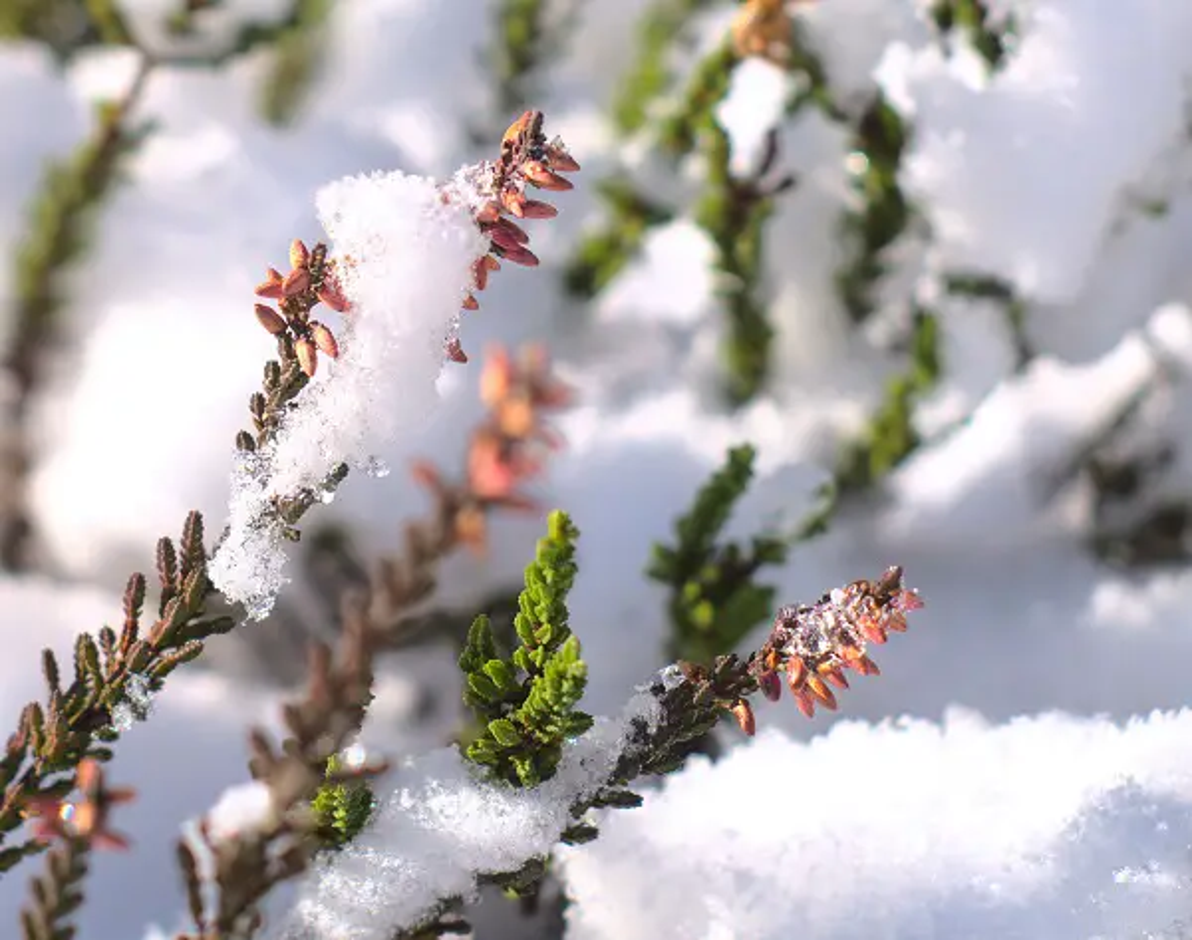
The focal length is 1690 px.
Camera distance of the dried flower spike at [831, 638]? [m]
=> 0.145 meters
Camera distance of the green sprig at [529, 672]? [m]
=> 0.149 meters
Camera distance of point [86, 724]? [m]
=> 0.145 meters
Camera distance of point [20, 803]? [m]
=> 0.143 meters
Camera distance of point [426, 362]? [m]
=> 0.135 meters
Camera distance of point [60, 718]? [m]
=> 0.143 meters
